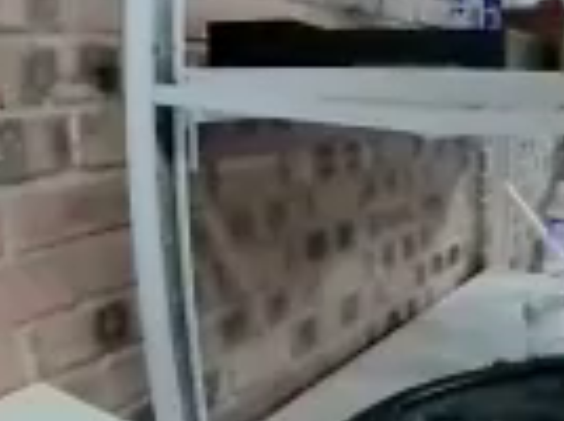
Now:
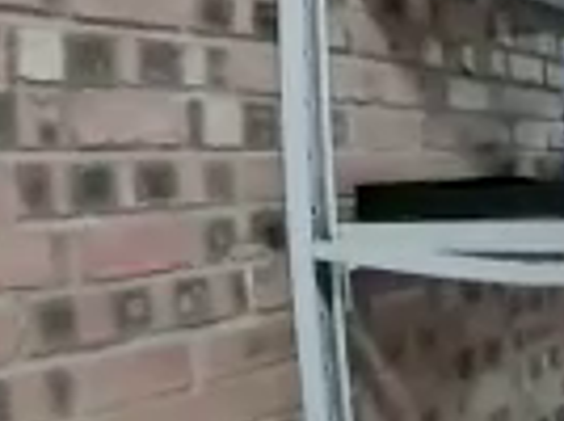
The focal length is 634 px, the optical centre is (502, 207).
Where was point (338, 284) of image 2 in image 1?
[183, 138]
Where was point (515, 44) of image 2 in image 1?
out of view
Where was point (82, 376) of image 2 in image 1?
out of view
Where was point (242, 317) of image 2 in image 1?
[63, 174]
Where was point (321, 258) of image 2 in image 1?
[165, 105]
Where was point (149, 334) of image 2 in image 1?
out of view
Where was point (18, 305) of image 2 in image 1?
out of view
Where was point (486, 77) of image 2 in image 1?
out of view
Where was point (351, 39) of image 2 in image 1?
out of view
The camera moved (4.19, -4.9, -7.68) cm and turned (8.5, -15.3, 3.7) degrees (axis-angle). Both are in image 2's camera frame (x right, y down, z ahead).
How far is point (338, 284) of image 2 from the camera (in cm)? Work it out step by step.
In image 1: (183, 138)
Lens distortion: too large to triangulate
Depth ~ 69.8 cm
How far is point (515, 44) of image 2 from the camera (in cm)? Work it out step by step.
In image 1: out of view, so can't triangulate
Depth ~ 112.5 cm
